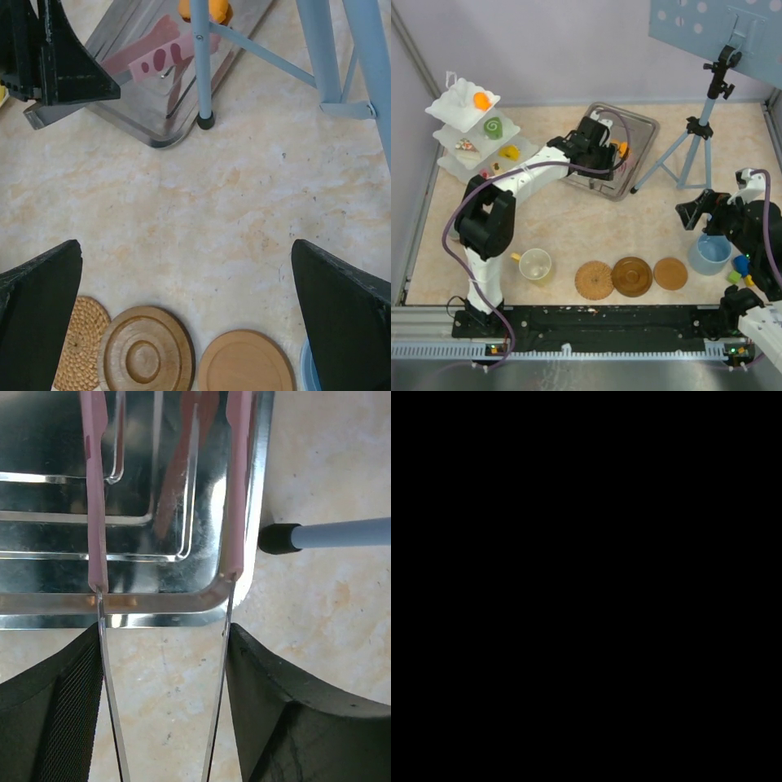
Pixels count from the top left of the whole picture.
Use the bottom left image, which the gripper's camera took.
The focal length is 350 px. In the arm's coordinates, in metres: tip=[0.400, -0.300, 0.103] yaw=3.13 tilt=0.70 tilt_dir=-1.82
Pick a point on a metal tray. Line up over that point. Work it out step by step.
Metal tray: pixel (18, 599)
Where the gripper would land: (141, 593)
Gap right in the picture ≈ -0.074 m
Gap up in the picture ≈ -0.001 m
Picture right, in the arm's axes = (cos(yaw), sin(yaw)) = (cos(3.13), sin(3.13)) = (-1.000, 0.012)
Picture up, in the arm's axes = (-sin(yaw), cos(yaw)) = (-0.012, -1.000)
Move = gap right · picture right + gap up · picture up = -0.074 · (-1.000, 0.012) + (-0.001) · (-0.012, -1.000) = (0.074, 0.000) m
New position = tip + move = (0.400, -0.300) + (0.074, 0.000) = (0.474, -0.300) m
Length of the move = √(0.074² + 0.000²) = 0.074 m
Lined up before the move (within 0.02 m)? 0.074 ≥ 0.02, so no
